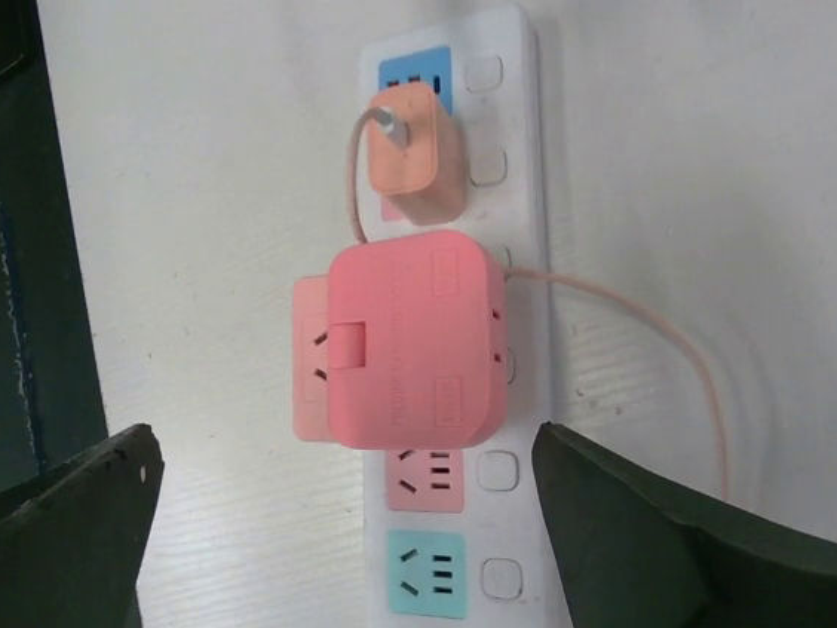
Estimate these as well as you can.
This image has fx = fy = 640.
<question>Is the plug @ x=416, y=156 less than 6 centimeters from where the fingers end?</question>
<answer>No.</answer>
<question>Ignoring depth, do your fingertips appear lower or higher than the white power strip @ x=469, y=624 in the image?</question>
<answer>Higher.</answer>
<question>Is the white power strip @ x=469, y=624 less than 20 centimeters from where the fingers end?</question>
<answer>Yes.</answer>
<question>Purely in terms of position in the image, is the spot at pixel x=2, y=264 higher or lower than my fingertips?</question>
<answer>Higher.</answer>
